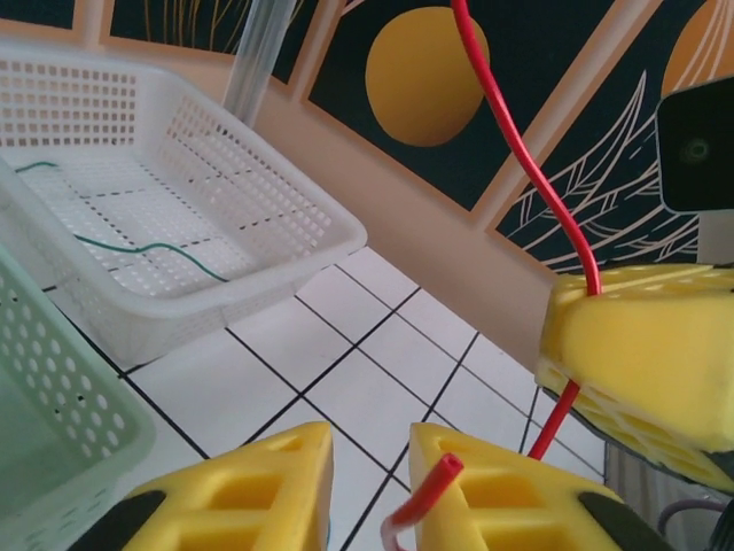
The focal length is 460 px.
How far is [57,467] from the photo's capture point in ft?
0.874

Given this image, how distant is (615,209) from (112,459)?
0.572 metres

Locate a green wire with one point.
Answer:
(149,247)

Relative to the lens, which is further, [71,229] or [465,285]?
[465,285]

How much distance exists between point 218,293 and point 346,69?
1.609 ft

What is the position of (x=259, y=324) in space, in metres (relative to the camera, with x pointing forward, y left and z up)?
(0.439, 0.101, -0.045)

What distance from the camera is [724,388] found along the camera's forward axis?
0.091m

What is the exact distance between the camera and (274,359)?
1.352ft

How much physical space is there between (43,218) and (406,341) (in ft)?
1.212

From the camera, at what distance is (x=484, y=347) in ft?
1.962

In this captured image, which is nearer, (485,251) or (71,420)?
(71,420)

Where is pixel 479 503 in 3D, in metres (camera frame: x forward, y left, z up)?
(0.073, -0.019, -0.037)

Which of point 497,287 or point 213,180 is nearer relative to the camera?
point 213,180

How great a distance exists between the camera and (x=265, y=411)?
1.200ft

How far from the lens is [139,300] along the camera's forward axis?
0.835ft

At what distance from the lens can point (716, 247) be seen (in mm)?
160

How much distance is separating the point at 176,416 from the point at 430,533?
1.016 feet

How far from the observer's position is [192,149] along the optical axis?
1.749 ft
